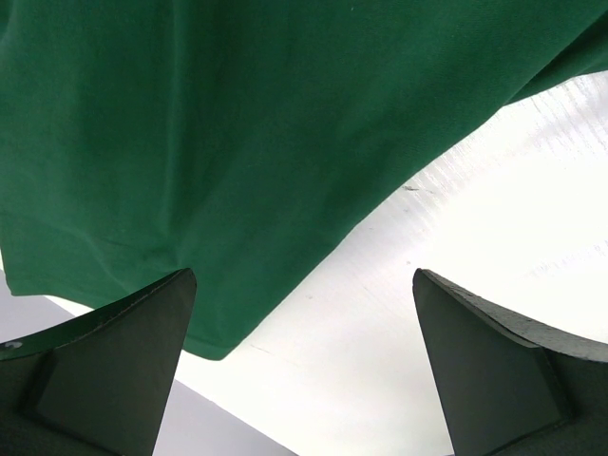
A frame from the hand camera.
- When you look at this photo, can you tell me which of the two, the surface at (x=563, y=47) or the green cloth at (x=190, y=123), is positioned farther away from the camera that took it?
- the green cloth at (x=190, y=123)
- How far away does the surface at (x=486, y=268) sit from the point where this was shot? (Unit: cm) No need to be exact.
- ~21 cm
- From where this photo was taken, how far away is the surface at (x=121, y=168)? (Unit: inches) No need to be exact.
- ~8 in
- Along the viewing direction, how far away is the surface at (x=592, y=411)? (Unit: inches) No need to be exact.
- ~2 in
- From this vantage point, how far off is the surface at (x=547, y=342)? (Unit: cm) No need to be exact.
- ~8 cm
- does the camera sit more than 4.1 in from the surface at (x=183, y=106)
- yes
